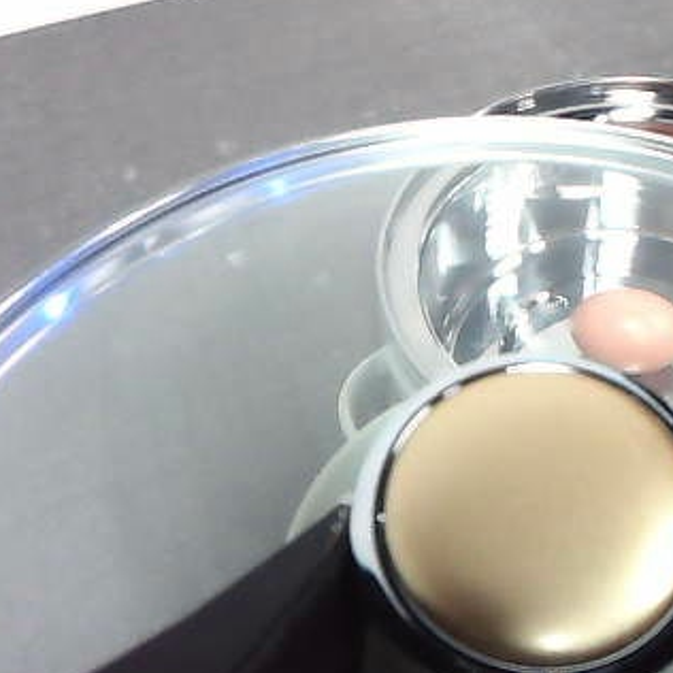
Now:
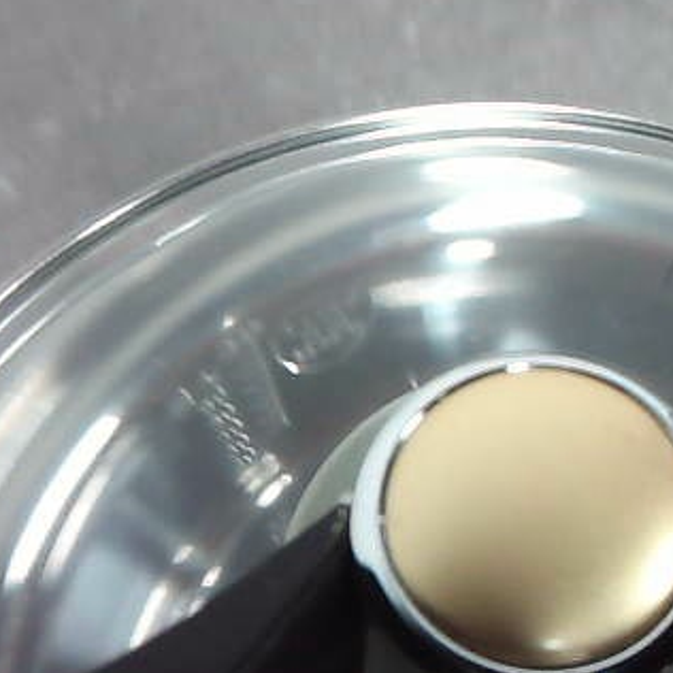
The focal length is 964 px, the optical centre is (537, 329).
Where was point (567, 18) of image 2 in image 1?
out of view
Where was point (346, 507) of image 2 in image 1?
on the gripper
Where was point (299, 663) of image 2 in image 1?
on the gripper
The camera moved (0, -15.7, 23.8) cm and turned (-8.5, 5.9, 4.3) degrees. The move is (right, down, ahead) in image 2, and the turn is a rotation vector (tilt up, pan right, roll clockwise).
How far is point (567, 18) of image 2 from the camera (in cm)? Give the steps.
In image 1: out of view, so can't triangulate
Estimated depth ≈ 46.3 cm
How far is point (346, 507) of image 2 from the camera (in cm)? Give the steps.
In image 1: it moves with the camera, so can't triangulate
Estimated depth ≈ 12.4 cm
